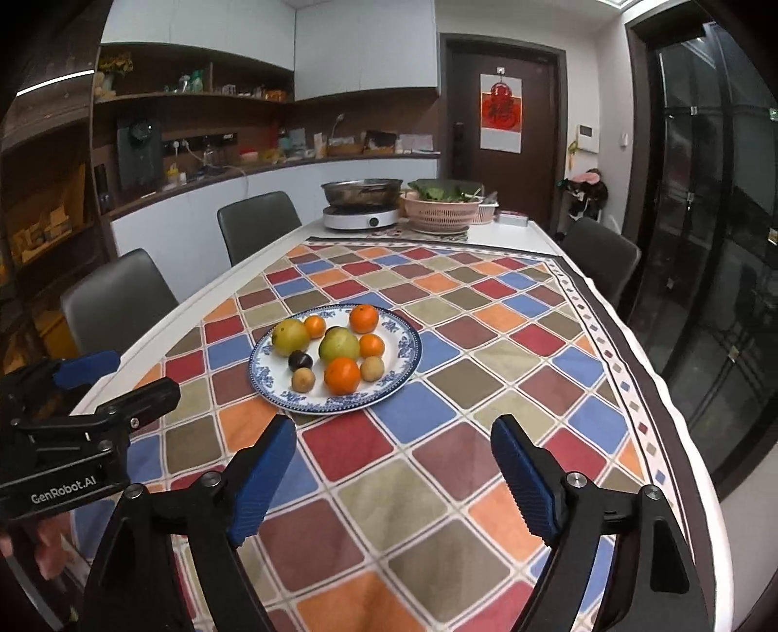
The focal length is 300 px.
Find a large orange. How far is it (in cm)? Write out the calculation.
Position in the image: (341, 374)
Opposite edges: (342, 357), (342, 395)
Size in the image = 395 - 357 = 38 px
Physical size ≈ 3.9 cm
Depth = focal length * physical size / size in the image = 300 * 3.9 / 38 = 30.8 cm
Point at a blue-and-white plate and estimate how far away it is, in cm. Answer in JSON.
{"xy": [268, 369], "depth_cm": 34.3}
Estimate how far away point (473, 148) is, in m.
1.986
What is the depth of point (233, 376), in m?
0.346
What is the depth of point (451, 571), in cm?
16.5
